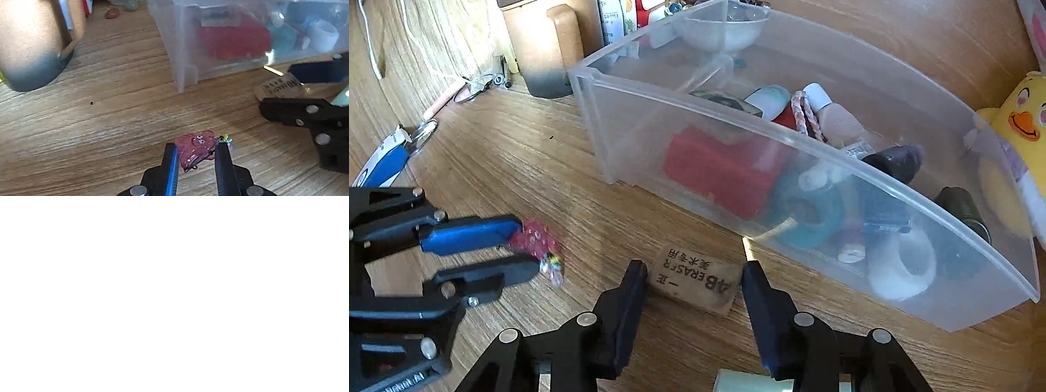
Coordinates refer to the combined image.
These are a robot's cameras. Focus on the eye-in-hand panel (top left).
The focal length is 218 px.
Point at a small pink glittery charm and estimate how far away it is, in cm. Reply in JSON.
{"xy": [196, 150], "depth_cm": 12.0}
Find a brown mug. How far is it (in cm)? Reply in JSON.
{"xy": [21, 23], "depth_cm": 11.8}
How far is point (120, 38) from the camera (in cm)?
22.1
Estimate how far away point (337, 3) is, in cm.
15.5
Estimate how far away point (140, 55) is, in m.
0.20
